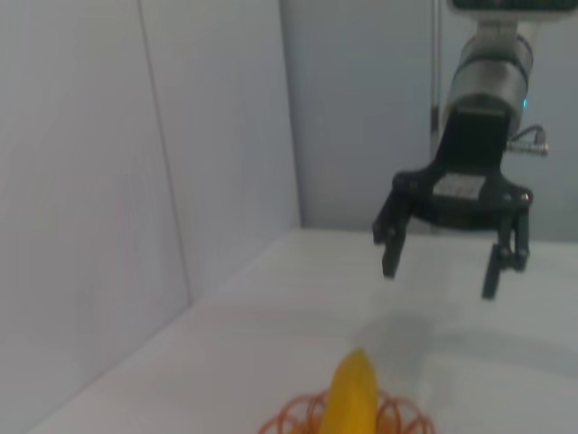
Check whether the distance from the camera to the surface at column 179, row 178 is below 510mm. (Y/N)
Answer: N
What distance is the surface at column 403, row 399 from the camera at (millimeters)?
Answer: 483mm
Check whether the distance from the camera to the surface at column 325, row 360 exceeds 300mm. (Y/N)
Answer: Y
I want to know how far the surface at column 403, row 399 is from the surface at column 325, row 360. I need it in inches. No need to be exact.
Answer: 4in
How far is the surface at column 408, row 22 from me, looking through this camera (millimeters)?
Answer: 824mm
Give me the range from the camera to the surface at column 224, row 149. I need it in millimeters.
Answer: 758mm
